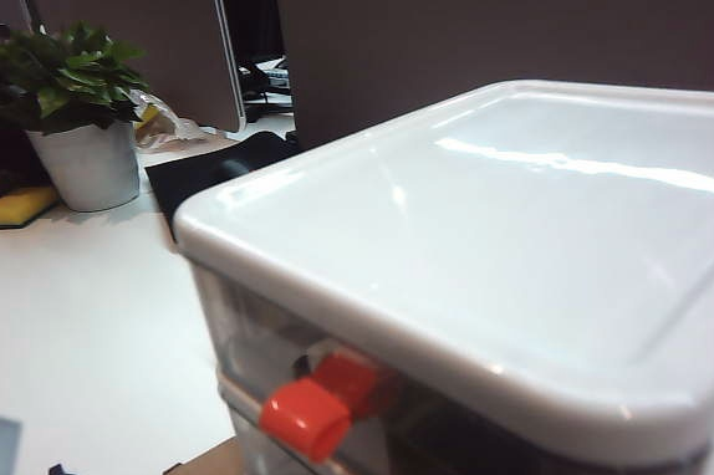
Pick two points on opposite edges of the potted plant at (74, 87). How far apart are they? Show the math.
Actual size ≈ 18.6 cm
Opposite edges: (30, 139), (114, 41)
Size in pixels = sqrt((114 - 30)^2 + (139 - 41)^2) = 129 px
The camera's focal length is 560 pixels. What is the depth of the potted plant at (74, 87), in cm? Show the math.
Distance = focal length * actual size / size in pixels = 560 * 18.6 / 129 = 80.7 cm
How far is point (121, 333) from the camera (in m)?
0.57
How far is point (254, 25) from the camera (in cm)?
123.1
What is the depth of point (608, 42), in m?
0.52
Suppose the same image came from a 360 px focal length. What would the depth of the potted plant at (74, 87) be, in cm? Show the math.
Distance = focal length * actual size / size in pixels = 360 * 18.6 / 129 = 51.9 cm
